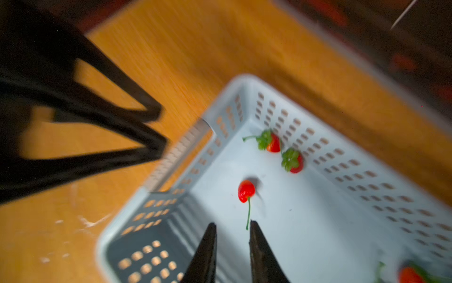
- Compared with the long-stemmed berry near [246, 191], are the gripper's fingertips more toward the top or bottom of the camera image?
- bottom
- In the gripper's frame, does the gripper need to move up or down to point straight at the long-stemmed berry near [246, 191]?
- down
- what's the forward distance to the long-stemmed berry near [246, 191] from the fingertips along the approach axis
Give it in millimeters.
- 92 mm
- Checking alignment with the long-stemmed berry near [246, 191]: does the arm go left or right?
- right
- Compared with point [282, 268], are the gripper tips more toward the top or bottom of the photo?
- top
